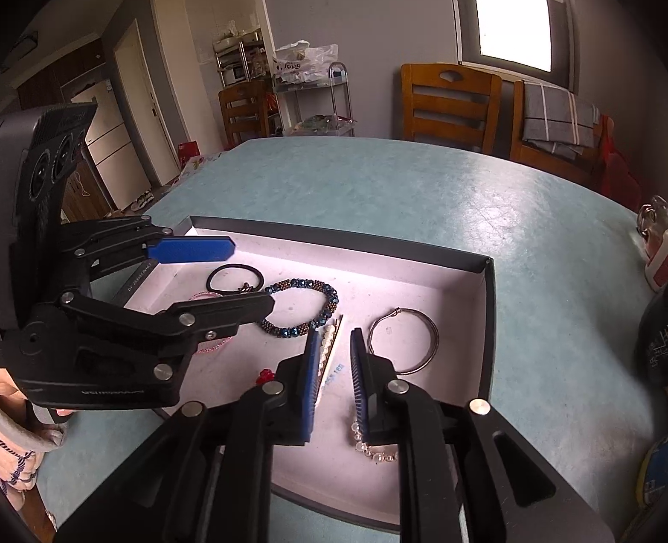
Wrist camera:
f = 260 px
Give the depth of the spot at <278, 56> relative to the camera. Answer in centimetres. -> 83.8 centimetres
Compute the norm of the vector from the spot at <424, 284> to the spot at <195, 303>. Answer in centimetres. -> 15.9 centimetres
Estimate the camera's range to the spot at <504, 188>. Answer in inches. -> 11.5 inches
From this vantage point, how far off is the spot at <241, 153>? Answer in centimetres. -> 50.6 centimetres
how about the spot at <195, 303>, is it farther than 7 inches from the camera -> no
